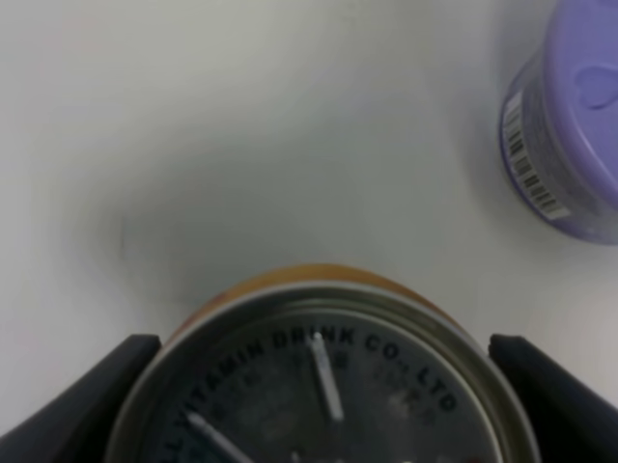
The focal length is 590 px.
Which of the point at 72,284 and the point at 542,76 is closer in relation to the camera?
the point at 542,76

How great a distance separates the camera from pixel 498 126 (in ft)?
0.593

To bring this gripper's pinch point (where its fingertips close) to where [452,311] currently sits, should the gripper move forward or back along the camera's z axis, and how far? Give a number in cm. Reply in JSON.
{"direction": "forward", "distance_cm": 5.7}

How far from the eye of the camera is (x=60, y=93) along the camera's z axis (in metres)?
0.180

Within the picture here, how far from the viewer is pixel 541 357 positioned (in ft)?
0.350

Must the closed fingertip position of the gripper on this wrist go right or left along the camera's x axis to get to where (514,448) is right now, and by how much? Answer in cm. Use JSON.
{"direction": "right", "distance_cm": 2.7}

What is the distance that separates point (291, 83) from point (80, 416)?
0.125m

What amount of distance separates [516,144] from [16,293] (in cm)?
14.8

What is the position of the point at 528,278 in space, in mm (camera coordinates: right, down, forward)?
(66, 14, 179)

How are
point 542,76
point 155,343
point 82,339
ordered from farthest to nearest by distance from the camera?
point 82,339
point 542,76
point 155,343

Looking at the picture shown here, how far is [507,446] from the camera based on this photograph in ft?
0.279

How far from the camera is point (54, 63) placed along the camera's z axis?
7.11 inches

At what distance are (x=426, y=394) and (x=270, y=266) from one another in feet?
0.326

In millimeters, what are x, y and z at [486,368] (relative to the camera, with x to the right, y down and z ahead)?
(25, 20, 85)

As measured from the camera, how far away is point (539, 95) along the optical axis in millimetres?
140

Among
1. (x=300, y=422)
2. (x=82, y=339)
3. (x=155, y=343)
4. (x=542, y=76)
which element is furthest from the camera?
(x=82, y=339)

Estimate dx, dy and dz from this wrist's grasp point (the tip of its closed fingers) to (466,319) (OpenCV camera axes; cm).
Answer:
(4.4, -0.4, 5.6)

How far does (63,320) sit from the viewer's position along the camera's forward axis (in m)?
0.171

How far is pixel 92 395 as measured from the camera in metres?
0.091

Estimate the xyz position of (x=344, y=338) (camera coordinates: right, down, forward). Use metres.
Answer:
(0.005, 0.015, 0.081)

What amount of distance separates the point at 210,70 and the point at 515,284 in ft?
0.373

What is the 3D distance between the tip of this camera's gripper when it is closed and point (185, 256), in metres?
0.071

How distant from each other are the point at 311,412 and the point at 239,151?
113 mm

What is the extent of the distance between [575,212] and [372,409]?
99 millimetres

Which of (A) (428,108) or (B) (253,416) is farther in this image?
(A) (428,108)

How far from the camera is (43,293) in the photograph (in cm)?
17.2

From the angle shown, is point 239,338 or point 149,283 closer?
point 239,338
